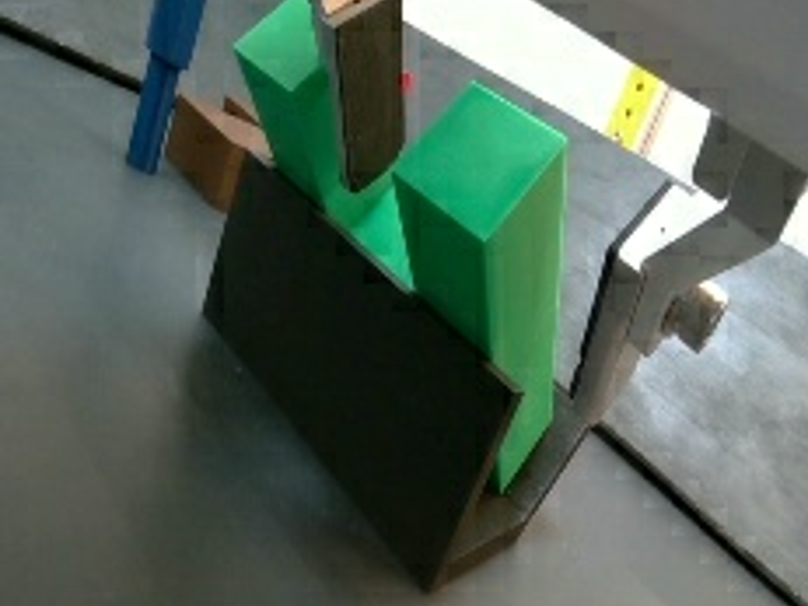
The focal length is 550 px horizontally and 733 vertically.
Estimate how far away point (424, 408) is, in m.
0.15
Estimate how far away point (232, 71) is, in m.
0.48
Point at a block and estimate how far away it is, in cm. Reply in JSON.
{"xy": [484, 190], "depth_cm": 12.2}
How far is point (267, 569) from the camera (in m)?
0.12
